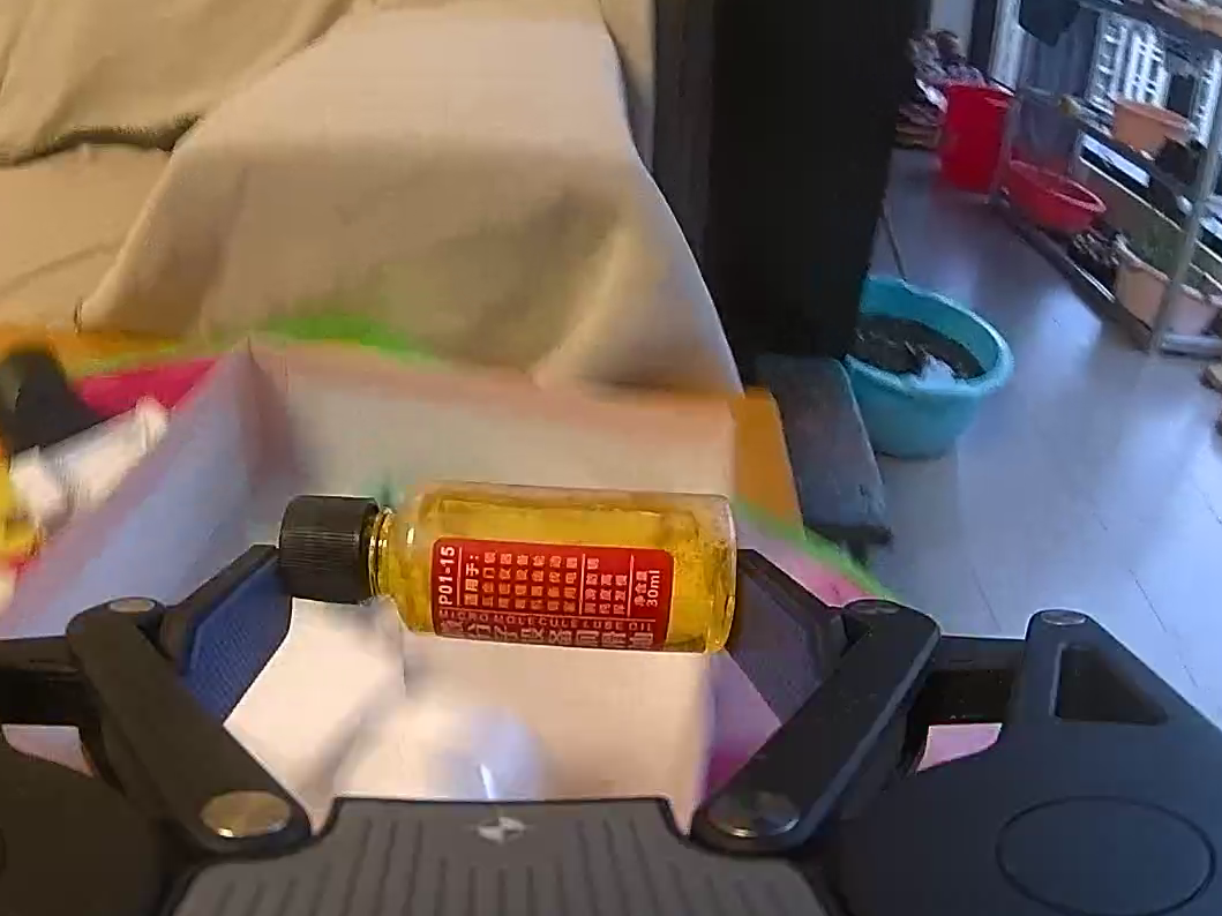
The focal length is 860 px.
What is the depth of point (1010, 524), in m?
1.156
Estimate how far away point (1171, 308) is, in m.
1.543
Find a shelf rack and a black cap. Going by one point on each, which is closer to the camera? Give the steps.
Shelf rack: at (1197, 202), depth ≈ 142.0 cm
Black cap: at (313, 577), depth ≈ 12.1 cm
Compare the depths: 12.1 < 142.0
Answer: black cap
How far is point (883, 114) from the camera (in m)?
0.923
